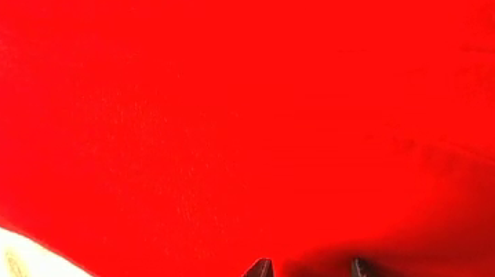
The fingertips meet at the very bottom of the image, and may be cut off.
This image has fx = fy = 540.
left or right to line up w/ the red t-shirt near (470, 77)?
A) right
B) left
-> A) right
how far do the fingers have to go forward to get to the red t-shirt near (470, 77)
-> 1.2 cm
